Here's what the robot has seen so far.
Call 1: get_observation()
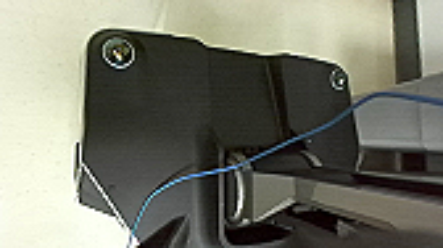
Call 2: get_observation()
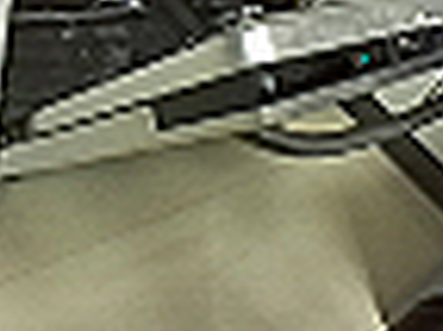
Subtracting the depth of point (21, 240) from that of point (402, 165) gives 543 millimetres.
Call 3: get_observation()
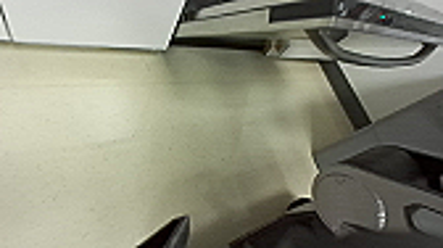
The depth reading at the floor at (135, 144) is 833 millimetres.
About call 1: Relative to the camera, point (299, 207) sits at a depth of 345 millimetres.
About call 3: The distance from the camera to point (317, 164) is 1187 millimetres.
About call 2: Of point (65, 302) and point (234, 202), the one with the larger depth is point (234, 202).
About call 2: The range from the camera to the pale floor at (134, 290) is 1118 millimetres.
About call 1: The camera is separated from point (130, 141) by 414 millimetres.
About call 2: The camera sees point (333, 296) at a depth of 1278 millimetres.
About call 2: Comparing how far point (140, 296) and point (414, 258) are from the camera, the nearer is point (140, 296).
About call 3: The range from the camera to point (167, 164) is 854 millimetres.
